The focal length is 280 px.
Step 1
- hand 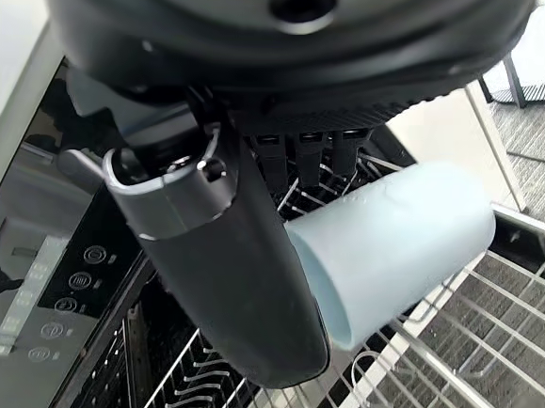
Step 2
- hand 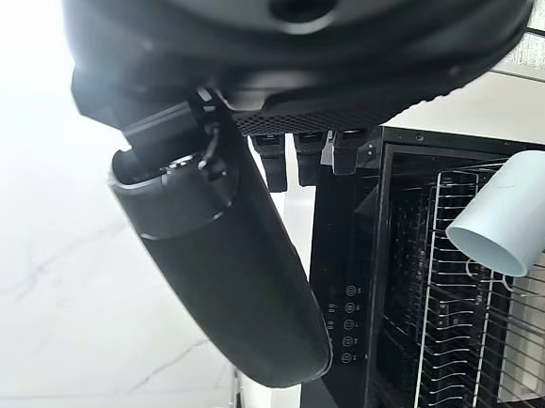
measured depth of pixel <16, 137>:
68.9 cm
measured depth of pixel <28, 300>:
70.5 cm
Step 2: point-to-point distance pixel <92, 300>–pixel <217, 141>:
86.4 cm
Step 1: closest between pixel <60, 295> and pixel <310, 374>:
Pixel <310, 374>
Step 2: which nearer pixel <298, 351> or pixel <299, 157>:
Pixel <298, 351>
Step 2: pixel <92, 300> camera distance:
73.8 cm
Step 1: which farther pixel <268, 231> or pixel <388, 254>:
Pixel <388, 254>
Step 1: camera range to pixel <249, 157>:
6.2 cm
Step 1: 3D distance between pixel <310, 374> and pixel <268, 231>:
5.4 cm
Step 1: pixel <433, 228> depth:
15.5 cm
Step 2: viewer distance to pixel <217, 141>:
5.6 cm
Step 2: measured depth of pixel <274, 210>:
6.5 cm
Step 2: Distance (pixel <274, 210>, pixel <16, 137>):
89.7 cm
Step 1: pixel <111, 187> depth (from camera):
5.3 cm
